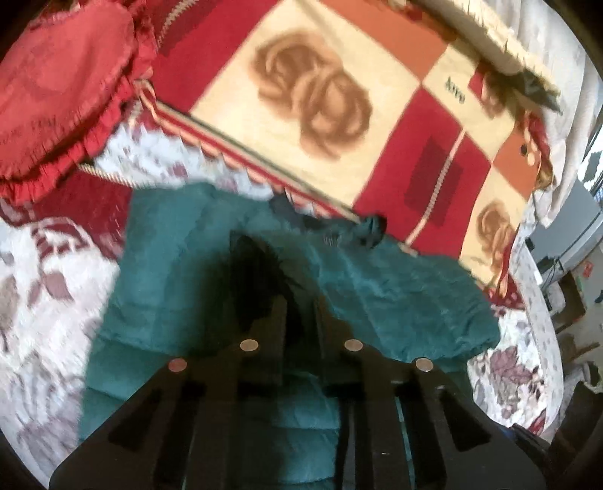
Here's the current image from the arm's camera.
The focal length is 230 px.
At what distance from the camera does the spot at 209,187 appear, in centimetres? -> 27.1
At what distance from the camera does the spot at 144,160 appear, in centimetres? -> 26.6
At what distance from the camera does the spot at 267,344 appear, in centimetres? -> 8.0
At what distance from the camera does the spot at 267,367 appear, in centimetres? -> 7.0
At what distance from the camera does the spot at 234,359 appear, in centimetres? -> 7.0
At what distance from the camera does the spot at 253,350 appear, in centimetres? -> 7.5
